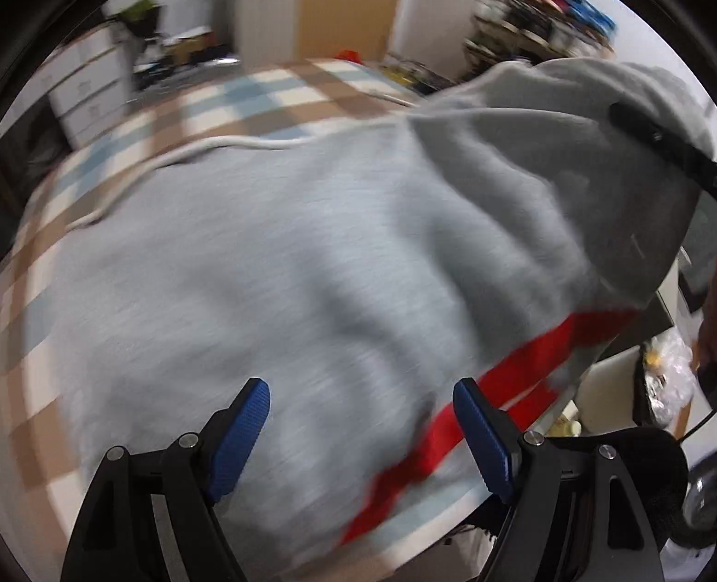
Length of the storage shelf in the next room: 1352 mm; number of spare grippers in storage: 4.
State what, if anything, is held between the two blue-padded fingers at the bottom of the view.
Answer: Nothing is gripped between them
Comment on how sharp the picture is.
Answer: Somewhat blurry and soft
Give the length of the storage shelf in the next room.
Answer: The storage shelf in the next room is 1352 mm long.
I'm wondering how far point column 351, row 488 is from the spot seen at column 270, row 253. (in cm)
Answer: 12.8
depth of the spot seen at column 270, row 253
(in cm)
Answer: 15.1
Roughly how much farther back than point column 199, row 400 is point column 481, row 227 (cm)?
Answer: 3.9
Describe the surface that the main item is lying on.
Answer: It is lying on a surface covered with a checked cloth in brown, blue and white.
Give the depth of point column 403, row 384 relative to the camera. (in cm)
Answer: 12.9
